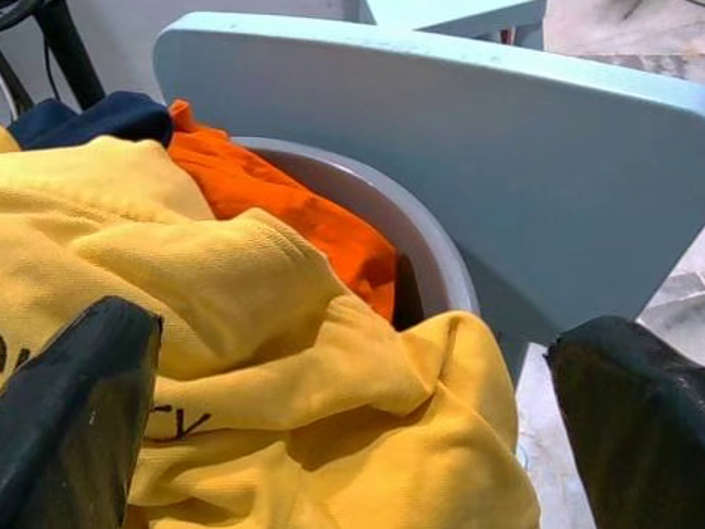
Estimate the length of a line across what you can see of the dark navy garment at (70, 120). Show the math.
Real size ≈ 8.9 cm
Edges: (13, 122), (168, 117)
Apparent size = √((168 - 13)² + (122 - 117)²) = 155 px
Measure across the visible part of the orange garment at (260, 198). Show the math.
Real size ≈ 15.3 cm
Edges: (173, 140), (393, 288)
Apparent size = √((393 - 173)² + (288 - 140)²) = 265 px
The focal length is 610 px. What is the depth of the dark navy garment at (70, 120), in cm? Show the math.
Depth = focal length × real size / apparent size = 610 × 8.9 / 155 = 35.0 cm
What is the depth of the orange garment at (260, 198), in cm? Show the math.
Depth = focal length × real size / apparent size = 610 × 15.3 / 265 = 35.2 cm
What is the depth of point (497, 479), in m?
0.25
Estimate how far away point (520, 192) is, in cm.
35.1
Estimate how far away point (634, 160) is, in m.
0.31
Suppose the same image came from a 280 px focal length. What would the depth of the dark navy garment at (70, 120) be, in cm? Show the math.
Depth = focal length × real size / apparent size = 280 × 8.9 / 155 = 16.1 cm
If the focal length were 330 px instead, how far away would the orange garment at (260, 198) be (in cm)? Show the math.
Depth = focal length × real size / apparent size = 330 × 15.3 / 265 = 19.1 cm
